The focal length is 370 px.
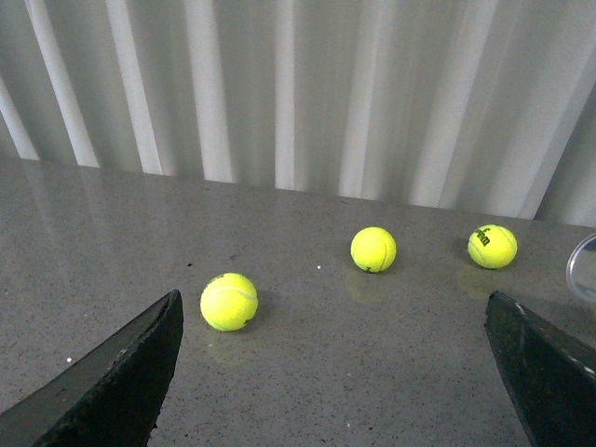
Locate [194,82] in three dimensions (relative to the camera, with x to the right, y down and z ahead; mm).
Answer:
(-192, -273, 690)

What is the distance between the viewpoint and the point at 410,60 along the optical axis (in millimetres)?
625

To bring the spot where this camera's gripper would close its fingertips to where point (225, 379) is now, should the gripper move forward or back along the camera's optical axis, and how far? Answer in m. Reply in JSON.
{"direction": "forward", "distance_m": 0.289}

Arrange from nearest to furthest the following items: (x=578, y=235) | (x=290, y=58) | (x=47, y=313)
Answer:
1. (x=47, y=313)
2. (x=290, y=58)
3. (x=578, y=235)

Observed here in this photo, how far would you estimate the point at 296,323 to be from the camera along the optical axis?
1.517 ft

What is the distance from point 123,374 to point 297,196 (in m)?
0.692

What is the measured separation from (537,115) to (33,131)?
3.356 feet

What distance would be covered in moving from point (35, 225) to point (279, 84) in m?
0.485

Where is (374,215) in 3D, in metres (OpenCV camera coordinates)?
(0.147, -0.026, 0.705)

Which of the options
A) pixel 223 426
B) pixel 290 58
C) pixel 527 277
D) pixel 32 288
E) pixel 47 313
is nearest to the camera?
pixel 223 426

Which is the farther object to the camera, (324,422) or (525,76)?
(525,76)

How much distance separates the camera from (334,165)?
2.442 ft

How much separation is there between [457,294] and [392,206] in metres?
0.261

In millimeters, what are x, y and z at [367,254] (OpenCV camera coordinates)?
(99, 36, 529)

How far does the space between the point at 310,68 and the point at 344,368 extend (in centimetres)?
49.3

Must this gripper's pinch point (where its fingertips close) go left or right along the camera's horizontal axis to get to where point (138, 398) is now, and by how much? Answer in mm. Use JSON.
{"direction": "left", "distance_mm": 42}

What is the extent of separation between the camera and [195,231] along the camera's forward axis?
2.059 ft

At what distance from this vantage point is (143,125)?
745 millimetres

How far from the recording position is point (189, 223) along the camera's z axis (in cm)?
64.7

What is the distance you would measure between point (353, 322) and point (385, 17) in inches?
18.37

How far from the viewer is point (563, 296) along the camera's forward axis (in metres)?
0.537

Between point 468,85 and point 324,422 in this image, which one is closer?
point 324,422

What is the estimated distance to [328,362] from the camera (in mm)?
414

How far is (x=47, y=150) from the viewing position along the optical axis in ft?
2.819

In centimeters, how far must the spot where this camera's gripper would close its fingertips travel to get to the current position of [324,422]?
30.3

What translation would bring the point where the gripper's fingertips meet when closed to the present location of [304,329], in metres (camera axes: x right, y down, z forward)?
(-0.001, 0.101, 0.352)

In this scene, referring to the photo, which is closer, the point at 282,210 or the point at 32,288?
the point at 32,288
